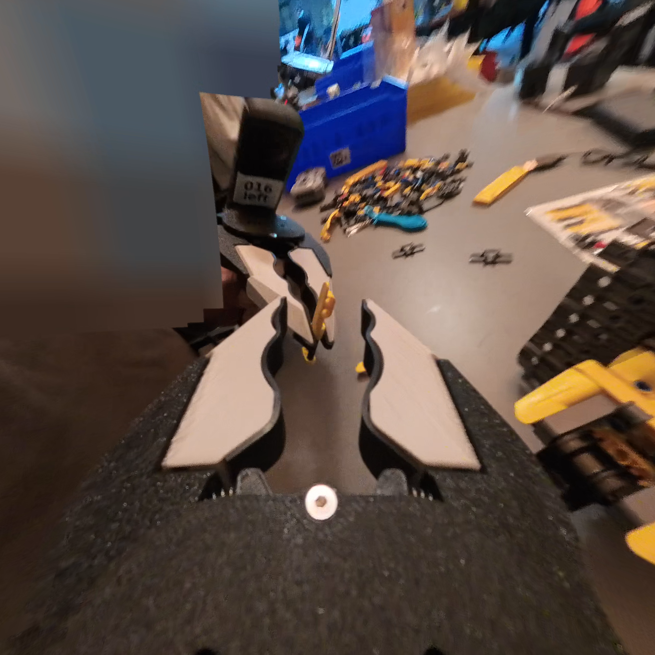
[request] What's the camera's distance to pixel column 395, row 258? Answer in cm.
[reply] Its depth is about 34.6 cm.
[request] What's the camera's distance to pixel column 642, row 590? Answer in cm.
[reply] Its depth is about 12.6 cm.
[request] What's the camera's distance to pixel column 498, row 204? Answer in cm.
[reply] Its depth is about 35.6 cm.
[request] What's the camera's distance to pixel column 300, row 244? Answer in cm.
[reply] Its depth is about 24.3 cm.
